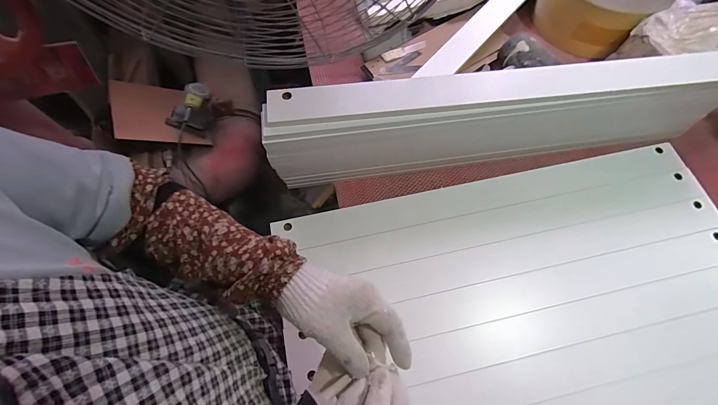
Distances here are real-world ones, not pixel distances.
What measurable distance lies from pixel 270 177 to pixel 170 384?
3.665 feet

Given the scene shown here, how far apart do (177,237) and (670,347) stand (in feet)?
2.27

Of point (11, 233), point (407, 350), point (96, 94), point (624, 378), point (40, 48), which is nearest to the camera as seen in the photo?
point (11, 233)

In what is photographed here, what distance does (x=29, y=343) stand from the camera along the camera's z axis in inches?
7.21

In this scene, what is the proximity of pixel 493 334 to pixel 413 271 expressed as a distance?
0.495 ft

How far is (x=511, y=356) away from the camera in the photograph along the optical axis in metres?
0.51

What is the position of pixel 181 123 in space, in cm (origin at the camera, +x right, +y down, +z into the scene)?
(-52.0, -23.1, 100.3)

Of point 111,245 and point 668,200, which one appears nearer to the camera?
point 111,245

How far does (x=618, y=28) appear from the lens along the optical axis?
673 mm

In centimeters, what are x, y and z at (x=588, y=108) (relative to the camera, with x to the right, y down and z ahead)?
(35.6, -14.5, 53.3)

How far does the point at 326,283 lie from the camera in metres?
0.34

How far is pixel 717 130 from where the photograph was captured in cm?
66.8

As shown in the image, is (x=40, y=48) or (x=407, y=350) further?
(x=40, y=48)

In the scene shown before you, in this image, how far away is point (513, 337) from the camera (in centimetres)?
52.3

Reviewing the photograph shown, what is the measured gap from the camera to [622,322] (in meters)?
0.53

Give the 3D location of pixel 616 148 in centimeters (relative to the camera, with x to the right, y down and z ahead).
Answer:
(48.6, -10.2, 64.8)

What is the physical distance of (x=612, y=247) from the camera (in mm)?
571

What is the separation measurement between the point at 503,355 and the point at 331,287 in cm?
33.5

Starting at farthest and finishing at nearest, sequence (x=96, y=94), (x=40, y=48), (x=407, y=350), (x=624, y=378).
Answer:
(x=96, y=94)
(x=40, y=48)
(x=624, y=378)
(x=407, y=350)

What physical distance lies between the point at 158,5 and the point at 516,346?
751mm

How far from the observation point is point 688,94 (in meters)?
0.54

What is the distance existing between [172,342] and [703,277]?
2.473 feet
